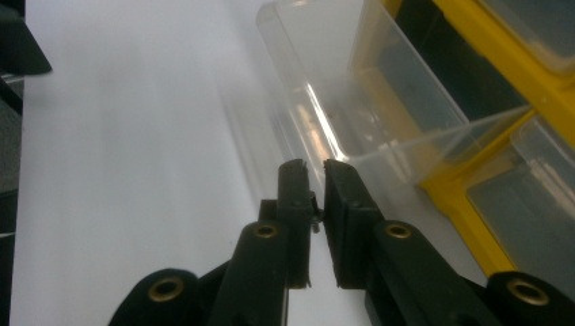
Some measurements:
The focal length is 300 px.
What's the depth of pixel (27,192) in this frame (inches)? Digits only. 8.9
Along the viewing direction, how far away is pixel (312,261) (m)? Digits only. 0.210
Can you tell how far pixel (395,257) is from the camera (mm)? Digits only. 61
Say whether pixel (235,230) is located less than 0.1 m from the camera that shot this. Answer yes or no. No
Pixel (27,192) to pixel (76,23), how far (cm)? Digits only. 19.6
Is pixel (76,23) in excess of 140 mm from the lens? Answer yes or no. Yes
